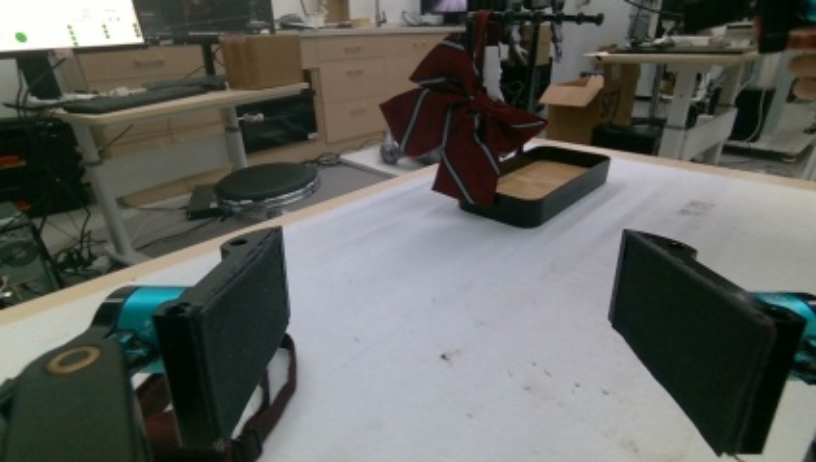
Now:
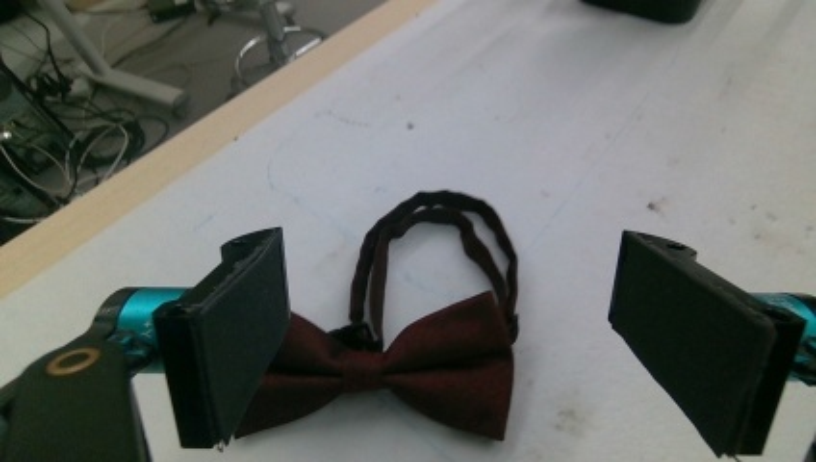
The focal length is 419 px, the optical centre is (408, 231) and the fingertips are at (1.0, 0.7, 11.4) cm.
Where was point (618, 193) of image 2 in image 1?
[421, 343]
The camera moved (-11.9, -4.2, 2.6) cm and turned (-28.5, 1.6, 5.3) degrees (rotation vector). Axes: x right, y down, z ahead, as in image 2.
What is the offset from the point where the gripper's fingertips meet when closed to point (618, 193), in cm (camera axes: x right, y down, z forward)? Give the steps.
Same point in image 1: (421, 343)
Lens distortion: small
Without the rotation = (421, 343) rotated by (28.5, -1.6, -5.3) degrees = (409, 129)
Parallax in x = 409 - 618 = -209 px
Pixels from centre = 409 - 408 = 1 px
Depth = (focal length · move right - pixels from centre · move ahead) / parallax = (419 · (-11.9) - 1 · 2.6) / (-209) = (-4986.1 - 2.6) / (-209) = -4988.7 / (-209) = 23.9 cm
Right of the camera = (x - centre x) · depth / focal length = (618 - 408) · 23.9 / 419 = 12.0 cm
Down from the camera = (y - centre y) · depth / focal length = (193 - 231) · 23.9 / 419 = -2.2 cm
Offset = (right, down, depth) - fingertips = (12.0, -2.2, 23.9) - (1.0, 0.7, 11.4) = (11.0, -2.9, 12.5) cm
Is that point where the fingertips would close? no
